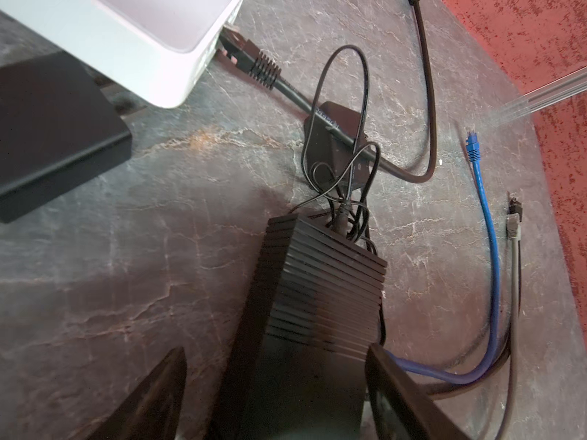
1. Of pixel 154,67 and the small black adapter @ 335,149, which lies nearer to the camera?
Pixel 154,67
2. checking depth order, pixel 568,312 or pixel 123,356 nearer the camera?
Pixel 123,356
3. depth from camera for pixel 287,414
9.9 cm
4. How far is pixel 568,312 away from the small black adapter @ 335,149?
59.0 cm
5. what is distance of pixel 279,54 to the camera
17.9 cm
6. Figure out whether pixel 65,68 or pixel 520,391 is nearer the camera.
Pixel 65,68
